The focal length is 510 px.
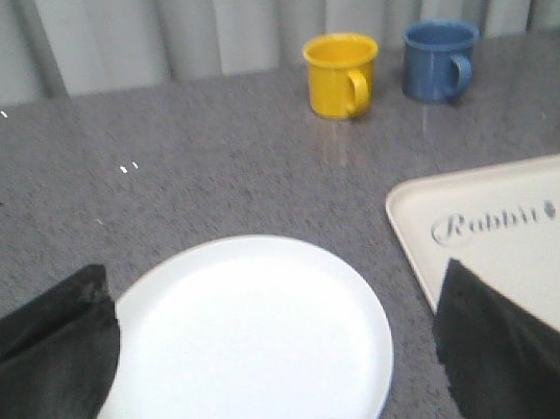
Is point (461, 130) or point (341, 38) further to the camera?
point (341, 38)

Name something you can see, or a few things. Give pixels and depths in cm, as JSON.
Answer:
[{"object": "round white plate", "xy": [251, 351], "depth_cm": 34.0}]

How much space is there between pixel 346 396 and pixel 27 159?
1.338ft

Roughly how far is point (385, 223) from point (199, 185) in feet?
0.575

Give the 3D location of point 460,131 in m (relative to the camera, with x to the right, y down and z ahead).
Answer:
(0.177, -0.076, 0.499)

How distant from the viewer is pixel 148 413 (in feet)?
1.031

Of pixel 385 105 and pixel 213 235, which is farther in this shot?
pixel 385 105

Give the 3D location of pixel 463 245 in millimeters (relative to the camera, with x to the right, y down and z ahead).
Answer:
(136, 27, 382)

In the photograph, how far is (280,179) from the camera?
0.470m

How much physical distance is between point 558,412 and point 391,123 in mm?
473

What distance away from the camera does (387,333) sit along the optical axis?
32.0 cm

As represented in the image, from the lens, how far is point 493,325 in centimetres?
8.8

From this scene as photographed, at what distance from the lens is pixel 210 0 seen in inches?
23.80

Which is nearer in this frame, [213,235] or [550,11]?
[213,235]

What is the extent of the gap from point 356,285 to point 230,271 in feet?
0.314

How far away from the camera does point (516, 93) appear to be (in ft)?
1.793

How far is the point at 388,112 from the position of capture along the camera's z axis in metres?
0.541

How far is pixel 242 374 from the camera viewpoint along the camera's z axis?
0.328 metres
